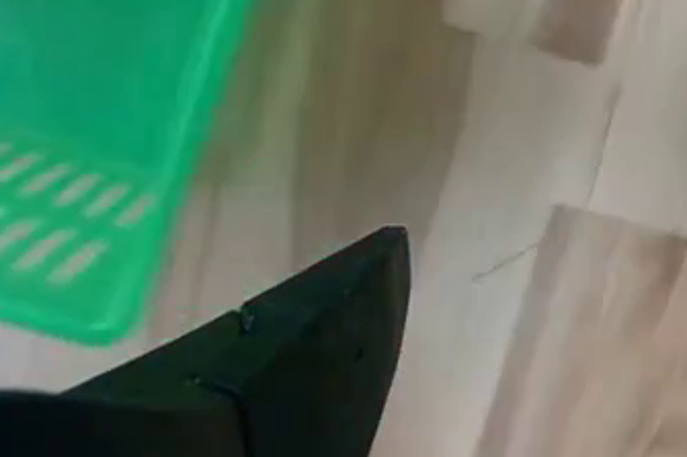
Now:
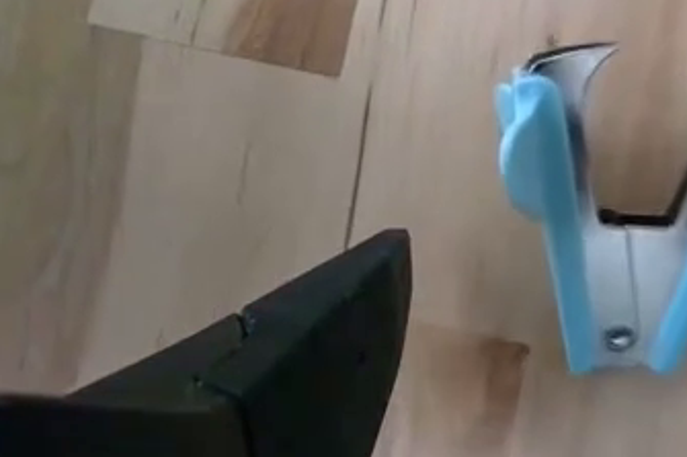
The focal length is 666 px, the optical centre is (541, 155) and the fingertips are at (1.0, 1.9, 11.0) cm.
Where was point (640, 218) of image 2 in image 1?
out of view
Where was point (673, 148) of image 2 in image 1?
out of view
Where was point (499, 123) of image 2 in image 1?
out of view
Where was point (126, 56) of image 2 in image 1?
[466, 47]
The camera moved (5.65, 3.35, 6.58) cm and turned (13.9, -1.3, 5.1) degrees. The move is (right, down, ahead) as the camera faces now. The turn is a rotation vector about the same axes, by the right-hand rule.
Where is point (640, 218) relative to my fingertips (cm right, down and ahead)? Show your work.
Match in image 1: out of view, so can't triangulate
Estimated depth ≈ 11.3 cm
Right of the camera = (x − centre x) × depth ÷ focal length = (640 − 541) × 11.3 ÷ 666 = 1.7 cm
Down from the camera = (y − centre y) × depth ÷ focal length = (218 − 155) × 11.3 ÷ 666 = 1.1 cm
From the fingertips = (right, down, depth) − fingertips = (1.7, 1.1, 11.3) − (1.0, 1.9, 11.0) = (0.7, -0.8, 0.3) cm
Is that point where the fingertips would close? maybe
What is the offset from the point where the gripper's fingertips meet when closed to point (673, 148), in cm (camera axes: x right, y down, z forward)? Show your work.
Match in image 1: out of view, so can't triangulate
Estimated depth ≈ 12.6 cm
Right of the camera = (x − centre x) × depth ÷ focal length = (673 − 541) × 12.6 ÷ 666 = 2.5 cm
Down from the camera = (y − centre y) × depth ÷ focal length = (148 − 155) × 12.6 ÷ 666 = -0.1 cm
From the fingertips = (right, down, depth) − fingertips = (2.5, -0.1, 12.6) − (1.0, 1.9, 11.0) = (1.5, -2.0, 1.6) cm
Is that point where the fingertips would close? no
